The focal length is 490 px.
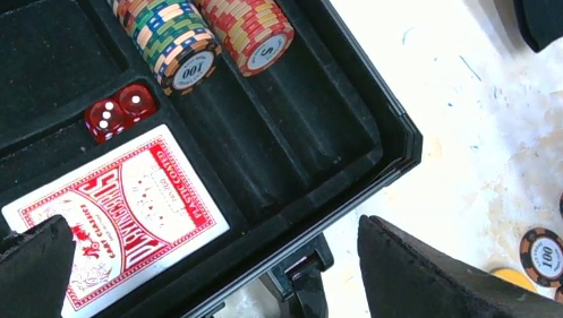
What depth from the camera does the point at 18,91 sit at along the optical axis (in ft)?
0.807

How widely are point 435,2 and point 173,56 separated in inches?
9.06

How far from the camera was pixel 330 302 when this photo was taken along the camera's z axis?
28.9 cm

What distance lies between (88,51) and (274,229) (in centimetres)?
14.5

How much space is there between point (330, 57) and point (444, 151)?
11.5cm

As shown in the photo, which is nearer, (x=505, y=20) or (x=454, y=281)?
(x=454, y=281)

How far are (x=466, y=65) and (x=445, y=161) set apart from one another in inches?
3.22

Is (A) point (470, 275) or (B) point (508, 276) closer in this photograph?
(A) point (470, 275)

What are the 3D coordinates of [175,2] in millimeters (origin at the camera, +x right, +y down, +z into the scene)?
(-56, -82, 253)

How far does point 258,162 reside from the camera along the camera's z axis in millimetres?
284

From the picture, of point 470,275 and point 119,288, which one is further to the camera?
point 119,288

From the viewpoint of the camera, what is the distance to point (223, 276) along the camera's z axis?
0.226 metres

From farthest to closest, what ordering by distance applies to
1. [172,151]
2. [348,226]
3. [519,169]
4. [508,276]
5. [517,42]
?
[517,42] > [519,169] > [508,276] > [348,226] > [172,151]

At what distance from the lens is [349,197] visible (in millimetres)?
256

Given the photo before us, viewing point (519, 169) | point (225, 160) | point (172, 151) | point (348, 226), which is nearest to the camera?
point (172, 151)

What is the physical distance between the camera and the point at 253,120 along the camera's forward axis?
278 millimetres

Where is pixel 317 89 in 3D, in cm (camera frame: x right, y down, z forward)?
(2.0, -4.1, 29.8)

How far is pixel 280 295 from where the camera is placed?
0.239 m

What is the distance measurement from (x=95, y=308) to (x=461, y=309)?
17.5 cm

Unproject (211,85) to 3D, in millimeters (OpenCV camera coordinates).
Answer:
(-42, -43, 283)

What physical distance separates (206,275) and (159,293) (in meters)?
0.023

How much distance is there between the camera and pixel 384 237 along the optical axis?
131 millimetres

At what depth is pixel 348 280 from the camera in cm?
29.7
